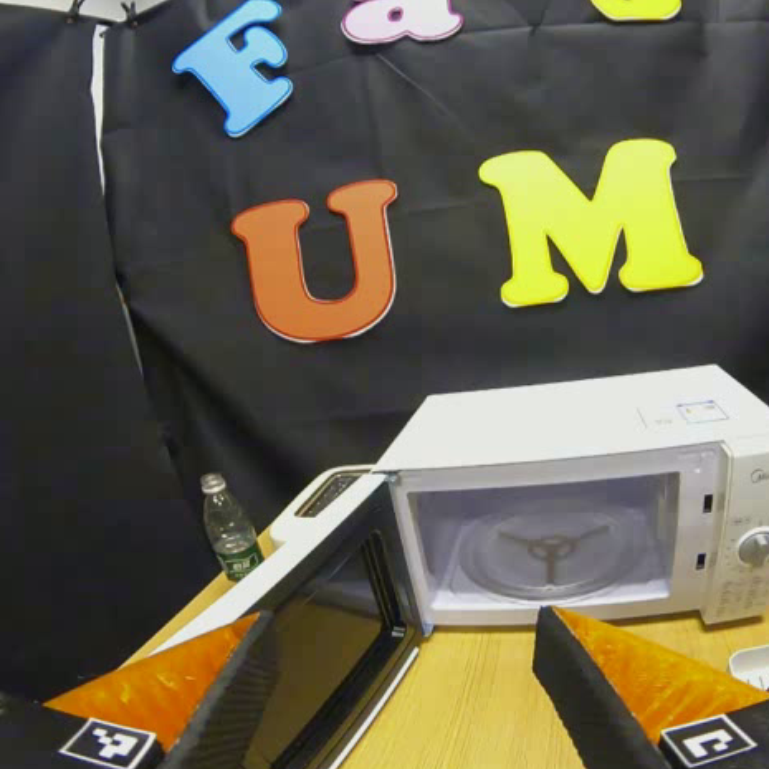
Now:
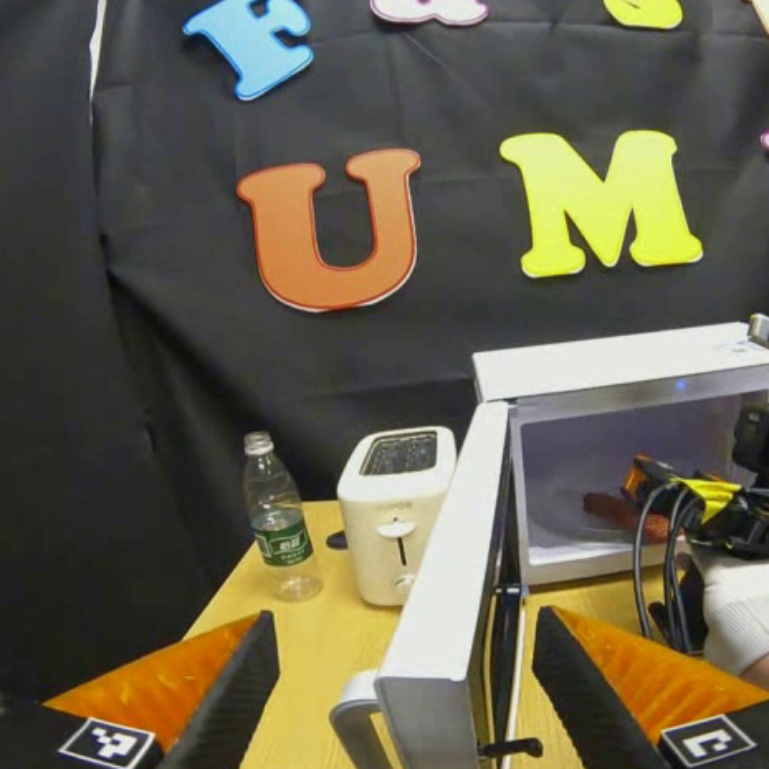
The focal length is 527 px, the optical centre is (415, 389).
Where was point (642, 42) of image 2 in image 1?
[636, 38]
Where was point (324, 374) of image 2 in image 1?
[317, 401]
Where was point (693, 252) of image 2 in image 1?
[692, 274]
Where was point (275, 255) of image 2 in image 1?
[267, 290]
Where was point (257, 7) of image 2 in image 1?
[236, 40]
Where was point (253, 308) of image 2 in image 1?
[253, 339]
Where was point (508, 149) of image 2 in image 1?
[488, 172]
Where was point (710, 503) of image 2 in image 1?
moved
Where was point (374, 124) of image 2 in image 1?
[354, 154]
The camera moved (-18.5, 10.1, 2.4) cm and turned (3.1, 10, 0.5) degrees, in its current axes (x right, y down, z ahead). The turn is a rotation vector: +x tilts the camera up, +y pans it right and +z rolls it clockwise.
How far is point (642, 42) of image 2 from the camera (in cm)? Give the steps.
Same point in image 1: (636, 38)
Lens distortion: too large to triangulate
Estimated depth ≈ 76.1 cm
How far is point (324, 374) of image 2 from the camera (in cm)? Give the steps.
Same point in image 1: (317, 401)
Lens distortion: small
With the camera's turn undone = (317, 401) rotated by (-3.1, -10, -0.5) degrees = (217, 432)
Parallax in x = 217 - 324 = -107 px
Pixels from centre = 217 - 415 = -198 px
Depth = (focal length × move right - pixels from centre × move ahead) / parallax = (527 × (-18.5) - (-198) × 2.4) / (-107) = (-9749.5 - (-475.2)) / (-107) = -9274.3 / (-107) = 86.7 cm
